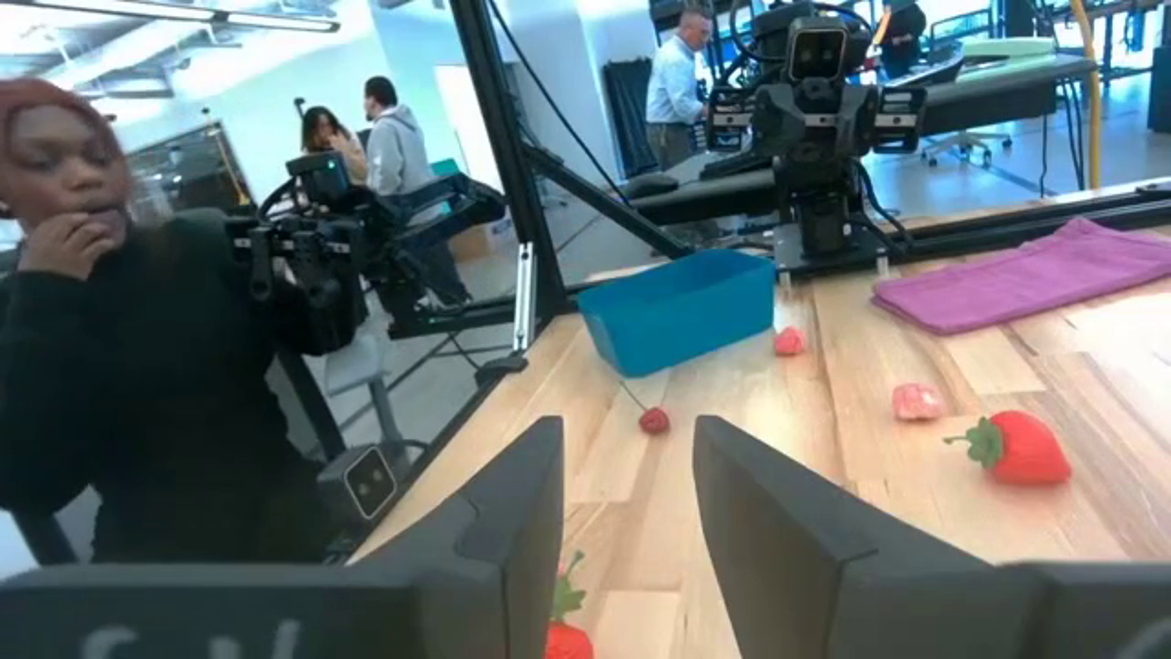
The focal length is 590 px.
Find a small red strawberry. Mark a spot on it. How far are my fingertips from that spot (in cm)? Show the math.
Where the fingertips would meet: at (637, 433), depth ≈ 10.9 cm
Small red strawberry: at (1014, 449), depth ≈ 31.6 cm
Ahead = object depth − fingertip depth = 31.6 − 10.9 = 20.7 cm
Right of the fingertips ≈ 22.4 cm
Down from the fingertips ≈ 4.5 cm
Total distance = √(ahead² + right² + down²) = √(20.7² + 22.4² + 4.5²) = 30.8 cm
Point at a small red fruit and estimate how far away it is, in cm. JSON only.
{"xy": [655, 421], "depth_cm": 47.5}
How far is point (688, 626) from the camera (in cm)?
29.6
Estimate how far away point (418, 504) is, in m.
0.466
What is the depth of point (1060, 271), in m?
0.534
